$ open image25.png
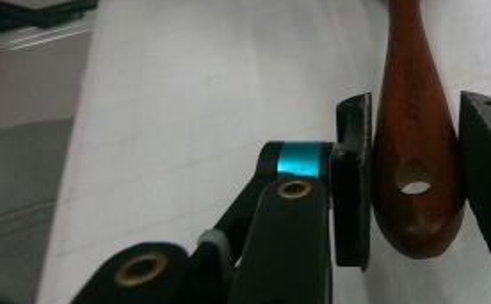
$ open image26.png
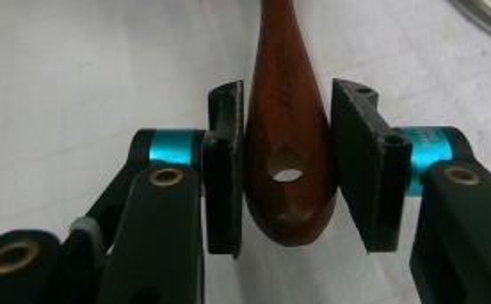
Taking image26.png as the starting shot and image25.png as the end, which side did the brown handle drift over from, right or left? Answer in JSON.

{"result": "left"}

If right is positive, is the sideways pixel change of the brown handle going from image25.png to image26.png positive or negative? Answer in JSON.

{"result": "negative"}

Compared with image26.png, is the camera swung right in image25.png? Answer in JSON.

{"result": "no"}

